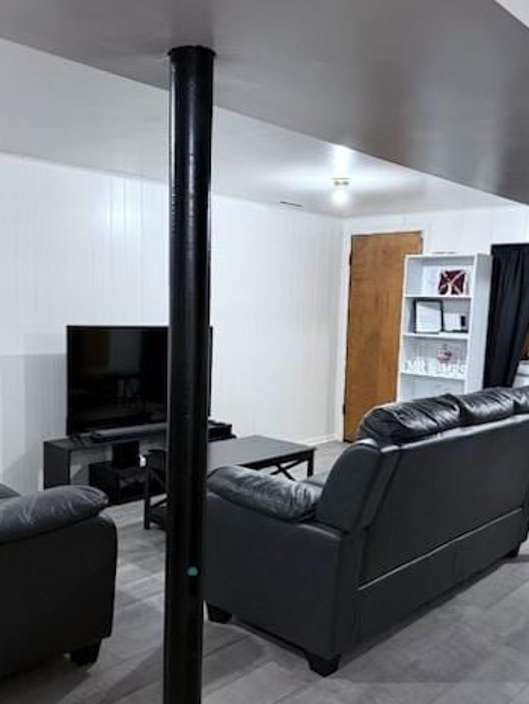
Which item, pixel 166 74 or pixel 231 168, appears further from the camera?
pixel 231 168

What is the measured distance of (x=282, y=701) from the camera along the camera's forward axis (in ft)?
8.06

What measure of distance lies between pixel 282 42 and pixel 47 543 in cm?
182

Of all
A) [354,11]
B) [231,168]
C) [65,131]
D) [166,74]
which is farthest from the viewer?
[231,168]

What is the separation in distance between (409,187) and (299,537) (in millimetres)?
3249

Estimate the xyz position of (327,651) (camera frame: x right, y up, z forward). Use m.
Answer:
(0.25, -1.19, 2.61)

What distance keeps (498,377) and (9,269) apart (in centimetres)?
415

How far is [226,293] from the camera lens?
6.06m

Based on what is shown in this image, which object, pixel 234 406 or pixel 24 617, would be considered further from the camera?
pixel 234 406

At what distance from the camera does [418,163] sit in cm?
326

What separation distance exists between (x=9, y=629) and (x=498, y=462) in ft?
7.57

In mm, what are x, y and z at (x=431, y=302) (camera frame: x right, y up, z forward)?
(1599, 471, 6414)

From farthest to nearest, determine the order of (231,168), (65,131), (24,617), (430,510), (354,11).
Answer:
1. (231,168)
2. (65,131)
3. (430,510)
4. (24,617)
5. (354,11)

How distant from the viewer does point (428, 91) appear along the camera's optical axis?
2.08 m

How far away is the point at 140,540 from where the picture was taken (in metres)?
4.10

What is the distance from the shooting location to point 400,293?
6703mm

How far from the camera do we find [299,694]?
8.23 ft

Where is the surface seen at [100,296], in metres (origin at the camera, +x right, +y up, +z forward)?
(-1.24, 0.42, 5.09)

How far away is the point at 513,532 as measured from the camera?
12.6 feet

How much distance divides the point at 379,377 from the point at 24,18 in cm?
568

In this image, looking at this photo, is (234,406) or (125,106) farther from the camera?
(234,406)

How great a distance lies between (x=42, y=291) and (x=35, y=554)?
2.73 metres

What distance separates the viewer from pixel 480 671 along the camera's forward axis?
2700 mm
